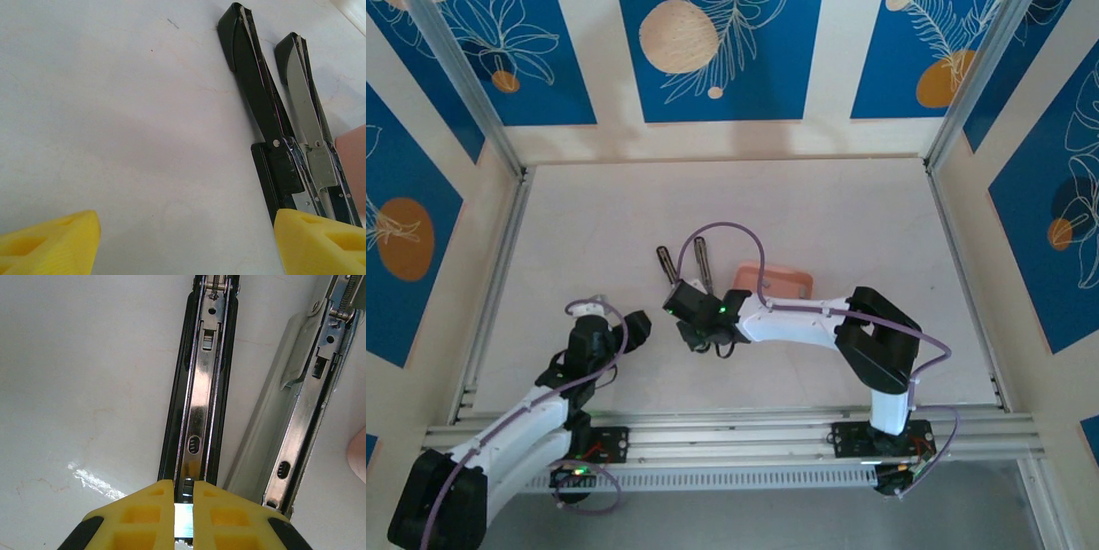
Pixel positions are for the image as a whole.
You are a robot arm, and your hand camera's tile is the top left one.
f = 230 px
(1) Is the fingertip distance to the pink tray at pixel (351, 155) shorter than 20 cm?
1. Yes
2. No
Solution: 2
